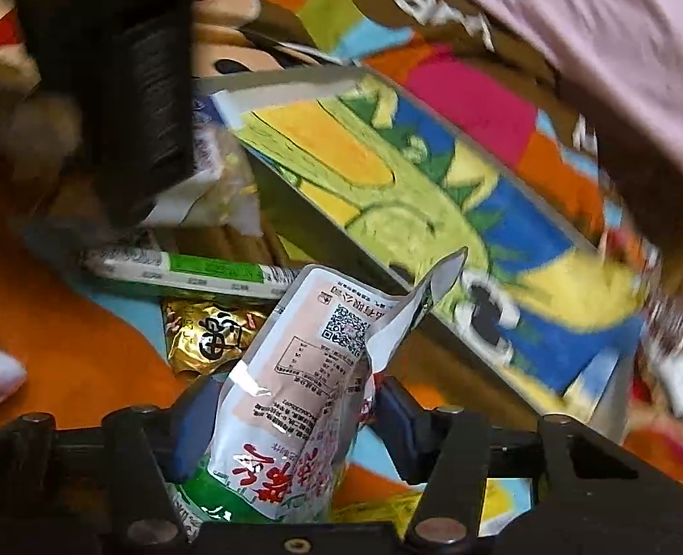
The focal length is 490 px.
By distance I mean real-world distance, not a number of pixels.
<question>Measure the spot at (338, 310) to the spot at (87, 338), straight line.</question>
<answer>The actual distance between the spot at (338, 310) and the spot at (87, 338) is close to 89 millimeters.</answer>
<question>Give the depth of the spot at (231, 282) relative to the camera.</question>
<answer>The spot at (231, 282) has a depth from the camera of 205 millimeters.</answer>
<question>Can you see whether the spot at (270, 359) or the spot at (67, 397) is farther from the camera?</question>
<answer>Of the spot at (270, 359) and the spot at (67, 397), the camera is farther from the spot at (270, 359).</answer>
